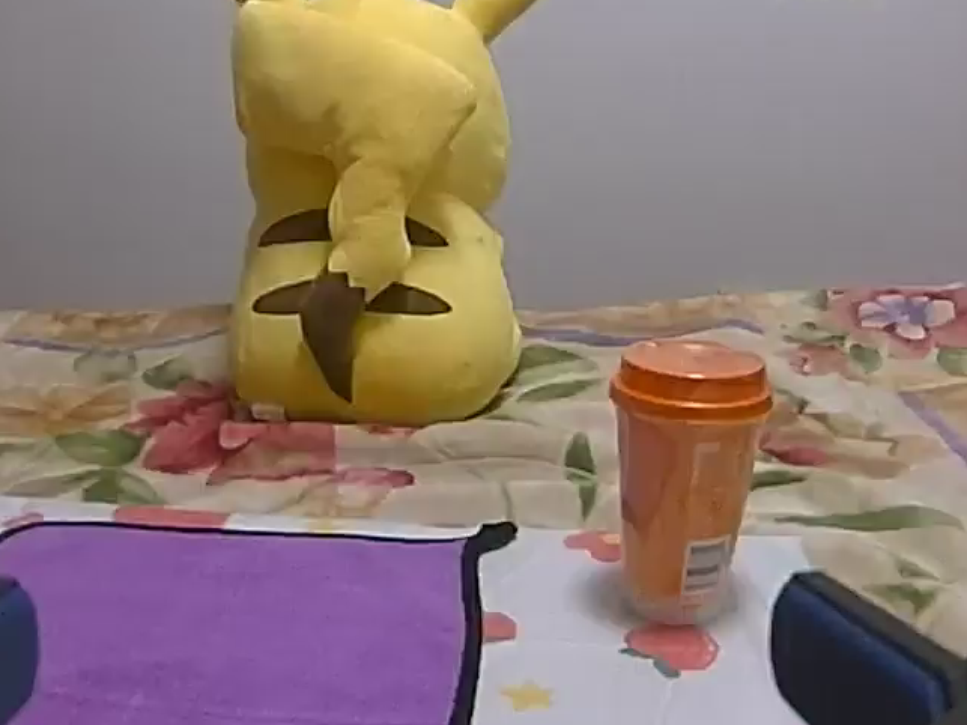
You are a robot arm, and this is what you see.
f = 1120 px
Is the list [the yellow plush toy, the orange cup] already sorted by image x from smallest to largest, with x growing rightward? Yes.
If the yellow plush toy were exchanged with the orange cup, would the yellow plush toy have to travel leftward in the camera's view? No.
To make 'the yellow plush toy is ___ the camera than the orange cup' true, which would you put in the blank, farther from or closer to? Farther from.
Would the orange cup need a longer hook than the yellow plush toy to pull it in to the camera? No.
